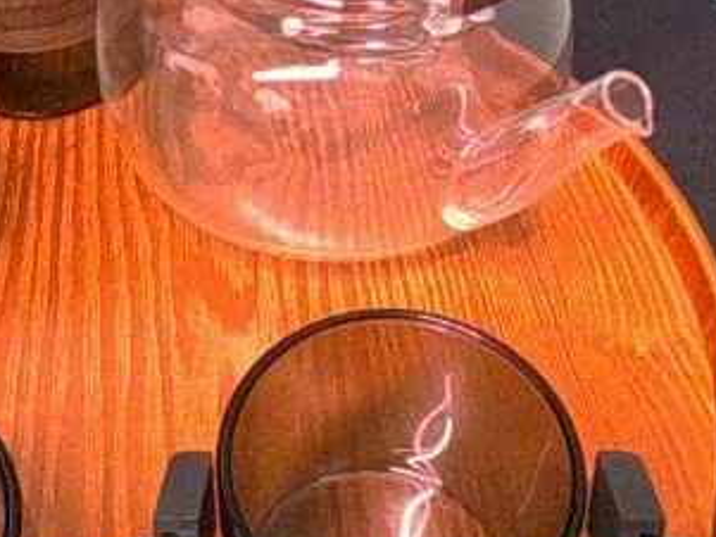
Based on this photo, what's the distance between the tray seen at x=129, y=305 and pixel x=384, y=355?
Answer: 10.0 centimetres
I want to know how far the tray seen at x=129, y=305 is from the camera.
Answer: 26.3 centimetres
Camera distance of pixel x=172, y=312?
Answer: 26.3 centimetres
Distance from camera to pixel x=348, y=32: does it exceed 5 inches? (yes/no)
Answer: yes
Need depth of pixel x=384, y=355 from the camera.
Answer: 19.1 centimetres
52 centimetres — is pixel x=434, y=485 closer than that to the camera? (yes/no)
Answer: yes
